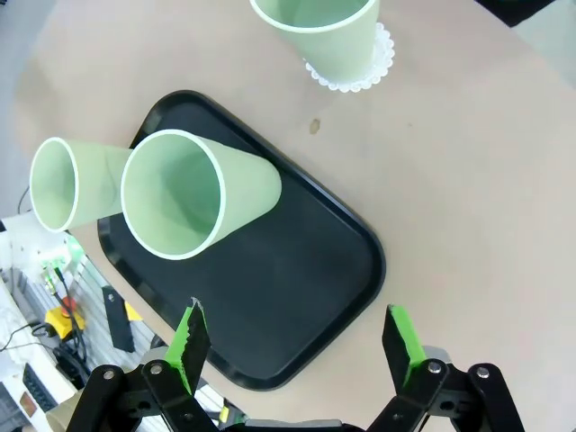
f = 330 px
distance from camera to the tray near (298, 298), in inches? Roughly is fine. It's roughly 14in from the lens.
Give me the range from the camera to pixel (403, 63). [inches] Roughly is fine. Estimated at 12in.
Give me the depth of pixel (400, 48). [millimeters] Somewhere near 295mm.
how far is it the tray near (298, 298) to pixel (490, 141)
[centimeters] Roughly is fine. The distance is about 27cm.
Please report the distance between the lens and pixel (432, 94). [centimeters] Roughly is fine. Depth: 30cm.
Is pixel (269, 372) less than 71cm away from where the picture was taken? Yes
